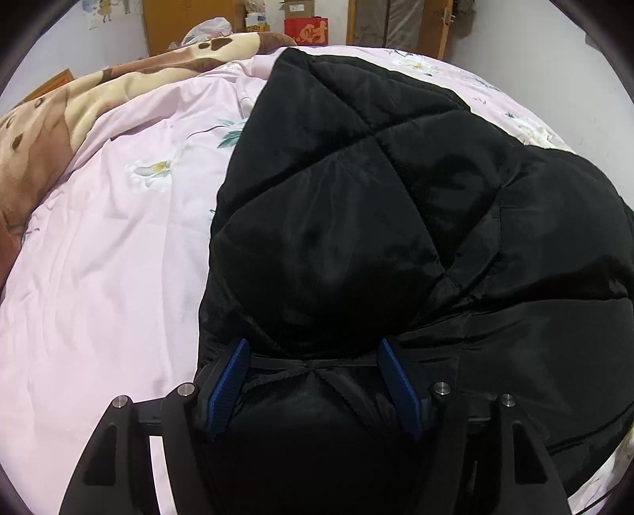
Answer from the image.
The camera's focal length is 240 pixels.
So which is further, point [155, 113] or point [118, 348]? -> point [155, 113]
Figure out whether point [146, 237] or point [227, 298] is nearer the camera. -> point [227, 298]
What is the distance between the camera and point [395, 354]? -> roughly 9.6 centimeters
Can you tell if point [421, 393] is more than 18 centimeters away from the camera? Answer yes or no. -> no
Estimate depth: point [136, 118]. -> roughly 29.3 centimeters
